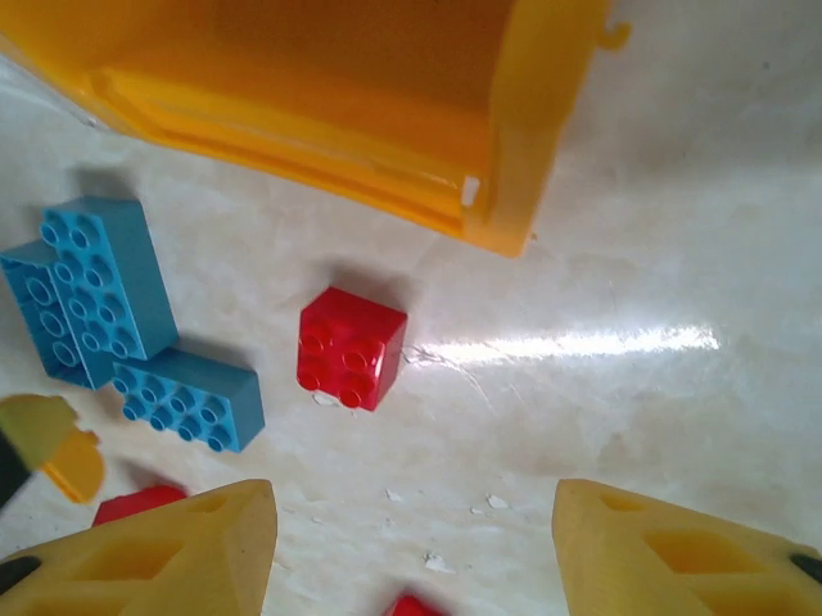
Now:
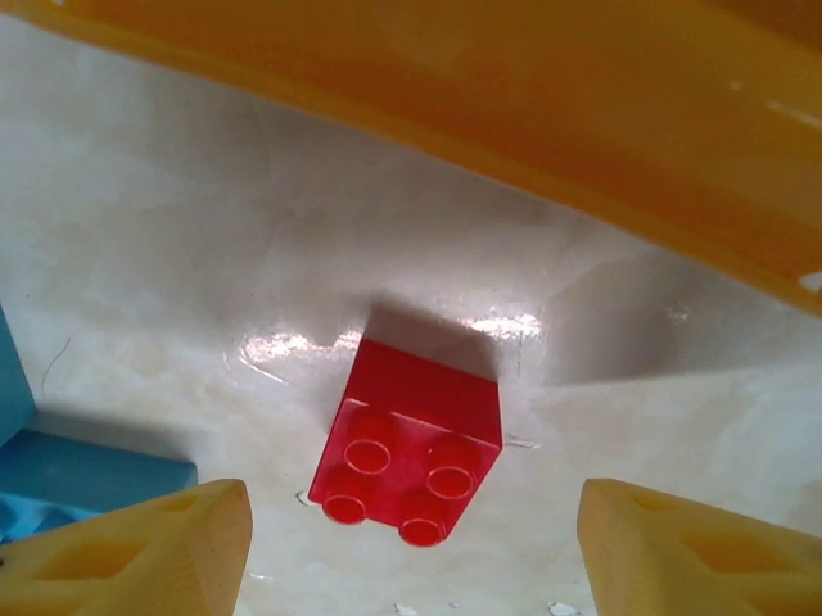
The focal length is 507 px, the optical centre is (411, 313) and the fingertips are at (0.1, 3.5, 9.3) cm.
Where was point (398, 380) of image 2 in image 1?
[340, 307]
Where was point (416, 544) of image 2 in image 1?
[349, 406]
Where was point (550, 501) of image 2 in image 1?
[463, 407]
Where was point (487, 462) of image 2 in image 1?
[375, 351]
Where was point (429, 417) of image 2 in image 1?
[349, 325]
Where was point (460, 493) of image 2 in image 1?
[362, 369]
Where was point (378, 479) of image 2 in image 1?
[324, 363]
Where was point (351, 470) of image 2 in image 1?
[305, 353]
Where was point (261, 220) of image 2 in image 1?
[268, 220]
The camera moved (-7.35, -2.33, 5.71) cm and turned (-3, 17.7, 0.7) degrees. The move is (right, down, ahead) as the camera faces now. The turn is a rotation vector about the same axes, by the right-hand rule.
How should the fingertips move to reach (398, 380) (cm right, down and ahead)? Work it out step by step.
Match in image 1: (340, 307)
Lens distortion: small
With the camera's turn undone = (340, 307) rotated by (3, -17.7, -0.7) degrees = (167, 280)
Parallax in x = 167 - 398 = -231 px
Pixels from centre = 167 - 411 = -244 px
Depth = (focal length * move right - pixels from centre * move ahead) / parallax = (507 * (-7.35) - (-244) * 5.71) / (-231) = (-3726.45 - (-1393.24)) / (-231) = -2333.21 / (-231) = 10.1 cm
Right of the camera = (x - centre x) * depth / focal length = (398 - 411) * 10.1 / 507 = -0.3 cm
Down from the camera = (y - centre y) * depth / focal length = (380 - 313) * 10.1 / 507 = 1.3 cm
Offset = (right, down, depth) - fingertips = (-0.3, 1.3, 10.1) - (0.1, 3.5, 9.3) = (-0.4, -2.2, 0.8) cm
Between the fingers? no
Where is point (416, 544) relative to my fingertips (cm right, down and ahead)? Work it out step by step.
Match in image 1: (349, 406)
Lens distortion: small
With the camera's turn undone = (349, 406) rotated by (3, -17.7, -0.7) degrees = (181, 388)
Parallax in x = 181 - 416 = -235 px
Pixels from centre = 181 - 411 = -230 px
Depth = (focal length * move right - pixels from centre * move ahead) / parallax = (507 * (-7.35) - (-230) * 5.71) / (-235) = (-3726.45 - (-1313.3)) / (-235) = -2413.15 / (-235) = 10.3 cm
Right of the camera = (x - centre x) * depth / focal length = (416 - 411) * 10.3 / 507 = 0.1 cm
Down from the camera = (y - centre y) * depth / focal length = (544 - 313) * 10.3 / 507 = 4.7 cm
Offset = (right, down, depth) - fingertips = (0.1, 4.7, 10.3) - (0.1, 3.5, 9.3) = (0.0, 1.2, 1.0) cm
Between the fingers? maybe
